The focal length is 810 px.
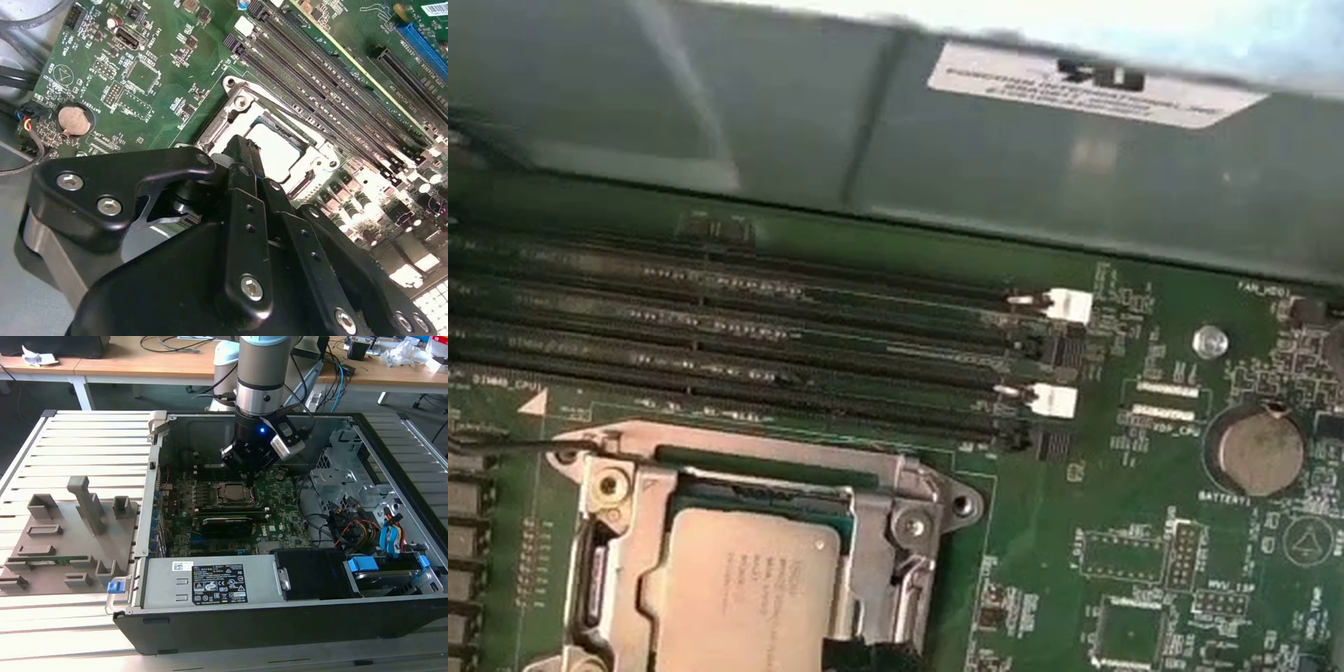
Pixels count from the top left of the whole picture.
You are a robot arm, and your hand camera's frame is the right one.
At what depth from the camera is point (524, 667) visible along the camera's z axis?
187 millimetres

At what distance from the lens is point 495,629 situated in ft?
0.611

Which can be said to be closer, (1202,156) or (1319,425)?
(1202,156)

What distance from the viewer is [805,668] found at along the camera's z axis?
18.7cm

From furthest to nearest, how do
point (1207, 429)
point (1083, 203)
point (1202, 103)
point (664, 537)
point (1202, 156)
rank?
point (1207, 429), point (664, 537), point (1083, 203), point (1202, 156), point (1202, 103)

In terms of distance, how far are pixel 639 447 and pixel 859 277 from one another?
0.066m

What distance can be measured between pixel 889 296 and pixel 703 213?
0.048m

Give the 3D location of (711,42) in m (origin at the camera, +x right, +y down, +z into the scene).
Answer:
(-0.019, -0.031, 0.084)

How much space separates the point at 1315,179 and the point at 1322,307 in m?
0.108

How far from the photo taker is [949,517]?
0.196 metres

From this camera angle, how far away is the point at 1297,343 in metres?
0.206

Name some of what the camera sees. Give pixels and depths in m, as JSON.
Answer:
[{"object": "motherboard", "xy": [1130, 558], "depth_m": 0.203}, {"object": "cpu", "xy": [741, 603], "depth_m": 0.184}, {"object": "dull metallic coin battery", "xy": [1250, 454], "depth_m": 0.199}, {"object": "socket", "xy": [606, 570], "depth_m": 0.183}]

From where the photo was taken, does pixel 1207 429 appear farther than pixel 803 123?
Yes

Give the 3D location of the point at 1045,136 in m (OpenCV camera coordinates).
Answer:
(0.019, -0.025, 0.105)

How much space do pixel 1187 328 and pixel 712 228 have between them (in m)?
0.116

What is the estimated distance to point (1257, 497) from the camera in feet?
0.676

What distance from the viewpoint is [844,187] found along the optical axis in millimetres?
161

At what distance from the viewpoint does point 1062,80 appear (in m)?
0.083
